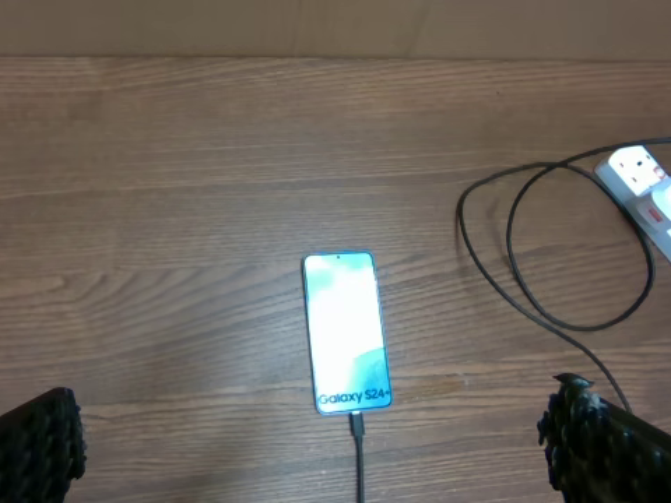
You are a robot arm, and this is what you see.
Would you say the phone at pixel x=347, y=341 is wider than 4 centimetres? yes
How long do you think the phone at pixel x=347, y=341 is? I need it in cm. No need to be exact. around 16 centimetres
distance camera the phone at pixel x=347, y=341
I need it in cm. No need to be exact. around 45 centimetres
